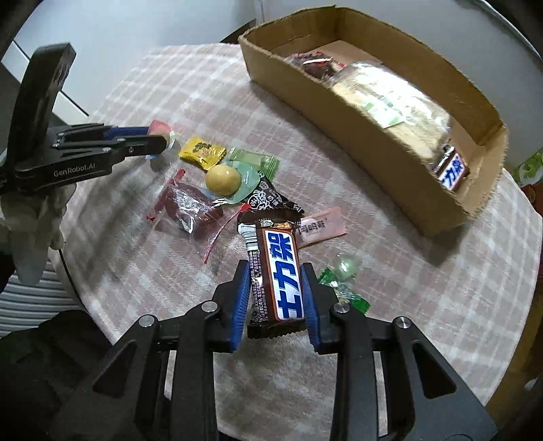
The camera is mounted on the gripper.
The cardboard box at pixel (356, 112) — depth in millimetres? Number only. 111
